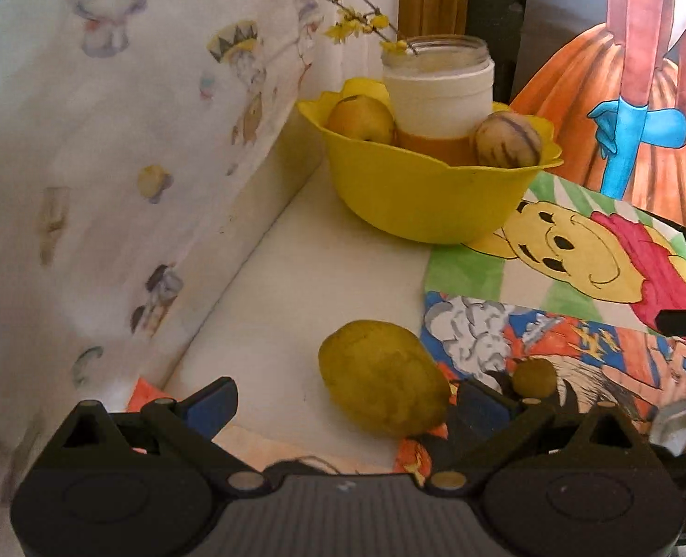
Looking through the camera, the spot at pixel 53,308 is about 8 centimeters away.
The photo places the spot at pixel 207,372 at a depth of 19 centimeters.
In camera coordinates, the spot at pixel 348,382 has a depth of 15 centimeters.
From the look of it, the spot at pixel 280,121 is 22 centimeters from the camera.
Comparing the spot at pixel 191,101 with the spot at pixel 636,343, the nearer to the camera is the spot at pixel 191,101.
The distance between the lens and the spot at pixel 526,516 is 4 centimeters.
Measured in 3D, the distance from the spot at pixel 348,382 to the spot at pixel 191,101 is 15 centimeters.
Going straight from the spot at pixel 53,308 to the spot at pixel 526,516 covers 13 centimeters.
